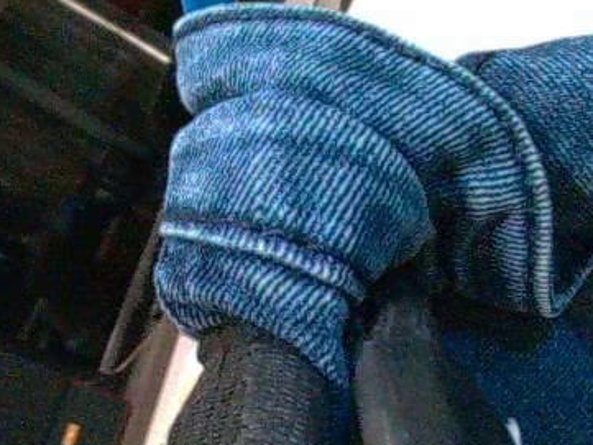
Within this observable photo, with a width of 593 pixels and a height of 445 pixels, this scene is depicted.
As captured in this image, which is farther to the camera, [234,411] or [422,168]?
[422,168]

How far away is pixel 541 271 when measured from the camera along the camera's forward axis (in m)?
0.096

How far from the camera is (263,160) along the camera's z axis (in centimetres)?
7.9

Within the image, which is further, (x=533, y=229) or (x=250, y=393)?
(x=533, y=229)

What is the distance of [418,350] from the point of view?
72 mm

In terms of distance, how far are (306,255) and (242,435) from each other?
0.86 inches

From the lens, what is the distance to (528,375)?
105 millimetres

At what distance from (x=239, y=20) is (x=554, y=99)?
4.6cm

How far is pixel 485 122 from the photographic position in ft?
0.291

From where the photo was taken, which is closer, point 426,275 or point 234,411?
point 234,411

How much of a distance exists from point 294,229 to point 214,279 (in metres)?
0.011

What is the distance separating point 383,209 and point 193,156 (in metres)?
0.026

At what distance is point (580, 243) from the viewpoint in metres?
0.103

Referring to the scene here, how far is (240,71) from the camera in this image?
9.3 centimetres

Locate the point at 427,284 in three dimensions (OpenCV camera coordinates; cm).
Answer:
(1.8, 0.9, 9.1)

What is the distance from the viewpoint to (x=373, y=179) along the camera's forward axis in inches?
3.14

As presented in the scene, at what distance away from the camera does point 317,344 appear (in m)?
0.071

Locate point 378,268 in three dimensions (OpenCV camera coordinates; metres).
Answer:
(0.010, 0.006, 0.079)

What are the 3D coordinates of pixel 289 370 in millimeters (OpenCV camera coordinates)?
(-1, 15, 69)

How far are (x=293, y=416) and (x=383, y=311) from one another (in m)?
0.020

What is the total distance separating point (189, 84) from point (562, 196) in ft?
0.189
